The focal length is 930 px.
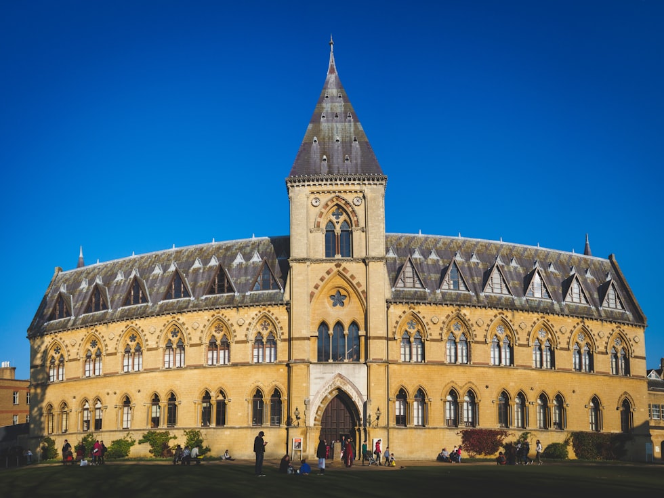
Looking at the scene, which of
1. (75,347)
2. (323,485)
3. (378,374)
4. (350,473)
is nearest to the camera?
(323,485)

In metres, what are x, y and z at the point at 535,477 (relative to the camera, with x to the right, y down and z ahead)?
(9.57, 10.73, 43.80)

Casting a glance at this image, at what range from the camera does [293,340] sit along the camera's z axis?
6388 cm

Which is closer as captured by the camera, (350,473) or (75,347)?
(350,473)

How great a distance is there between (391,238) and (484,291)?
315 inches

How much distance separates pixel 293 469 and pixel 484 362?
2467cm

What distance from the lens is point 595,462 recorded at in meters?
65.3

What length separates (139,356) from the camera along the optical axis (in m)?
72.0

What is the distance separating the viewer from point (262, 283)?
2685 inches

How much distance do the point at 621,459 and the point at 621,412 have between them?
397 cm

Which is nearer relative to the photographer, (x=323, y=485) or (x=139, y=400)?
(x=323, y=485)

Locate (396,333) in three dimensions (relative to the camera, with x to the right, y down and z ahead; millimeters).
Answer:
(4490, 5939, 65368)

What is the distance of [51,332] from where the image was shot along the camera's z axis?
7785 cm

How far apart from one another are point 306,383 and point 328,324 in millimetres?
4232

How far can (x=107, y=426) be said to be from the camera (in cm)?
7221

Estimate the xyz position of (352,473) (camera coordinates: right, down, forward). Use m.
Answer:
(1.06, 11.50, 47.65)

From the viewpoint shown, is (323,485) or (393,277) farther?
(393,277)

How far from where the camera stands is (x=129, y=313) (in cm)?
7290

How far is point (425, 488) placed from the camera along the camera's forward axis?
38338mm

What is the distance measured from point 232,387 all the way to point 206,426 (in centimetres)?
353

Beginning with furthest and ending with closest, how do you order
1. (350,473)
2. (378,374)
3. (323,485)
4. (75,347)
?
(75,347) → (378,374) → (350,473) → (323,485)

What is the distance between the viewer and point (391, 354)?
213 ft

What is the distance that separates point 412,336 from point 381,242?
7172 mm
